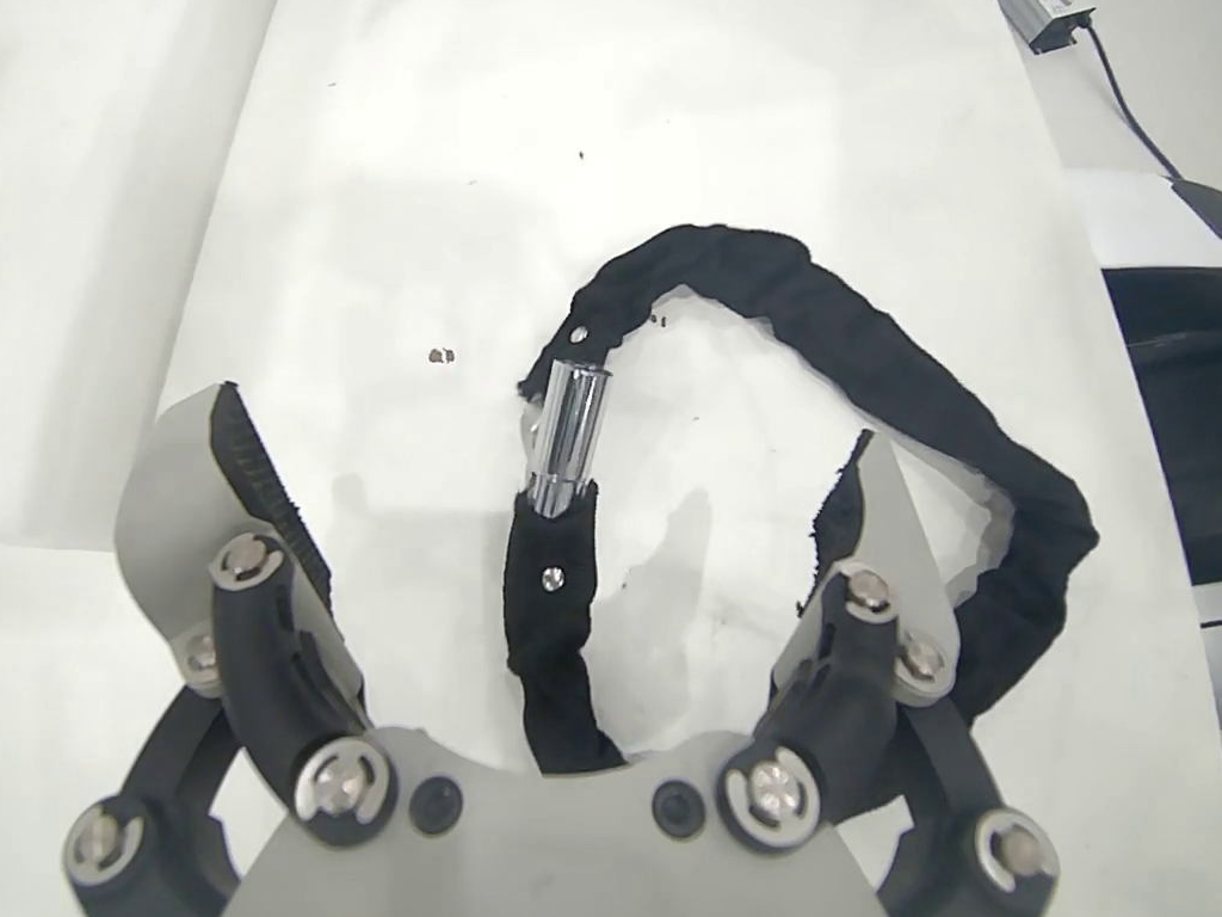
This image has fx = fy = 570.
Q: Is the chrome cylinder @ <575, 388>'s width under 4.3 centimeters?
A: yes
